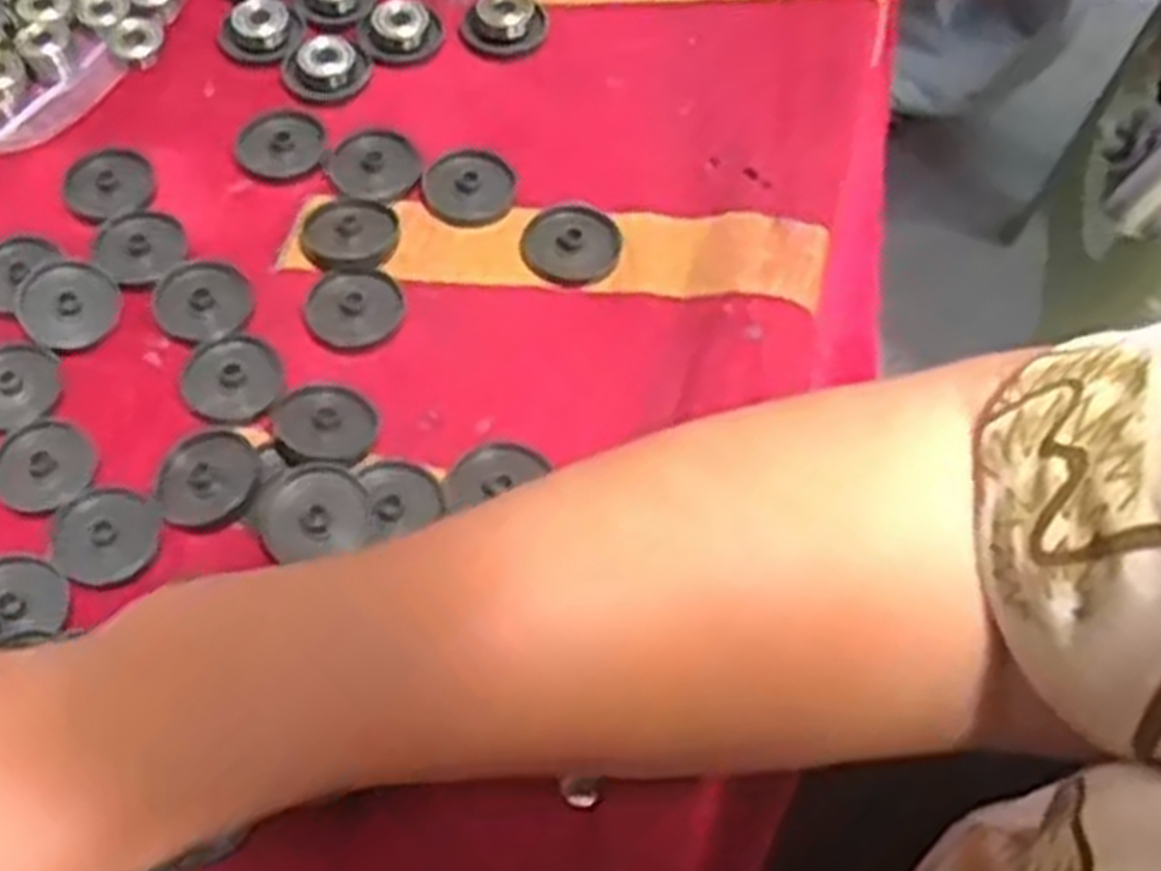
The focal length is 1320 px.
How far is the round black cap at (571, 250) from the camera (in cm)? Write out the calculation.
Opposite edges: (520, 245), (622, 245)
True span ≈ 3.5 cm
Apparent span = 622 - 520 = 102 px
Distance = focal length * true span / apparent span = 1320 * 3.5 / 102 = 45.3 cm
